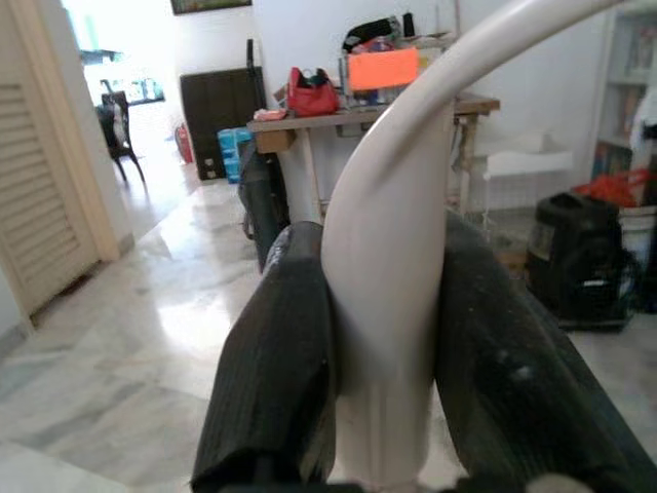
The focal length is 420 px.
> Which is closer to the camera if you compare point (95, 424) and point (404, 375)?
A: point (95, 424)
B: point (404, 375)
B
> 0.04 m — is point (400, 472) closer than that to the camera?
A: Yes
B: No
B
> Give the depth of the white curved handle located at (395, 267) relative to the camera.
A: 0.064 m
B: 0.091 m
A
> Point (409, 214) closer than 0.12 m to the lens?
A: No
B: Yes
B
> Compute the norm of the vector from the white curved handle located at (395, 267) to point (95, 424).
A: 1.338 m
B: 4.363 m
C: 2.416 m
A
